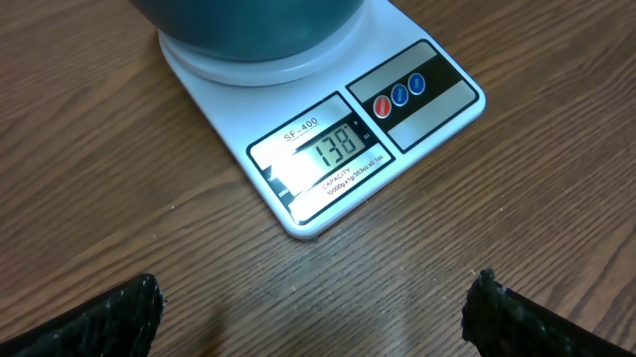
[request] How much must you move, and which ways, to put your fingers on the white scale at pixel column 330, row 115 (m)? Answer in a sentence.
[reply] In the tool frame, the white scale is offset from the fingertips by 0.007m right, 0.022m up and 0.119m forward.
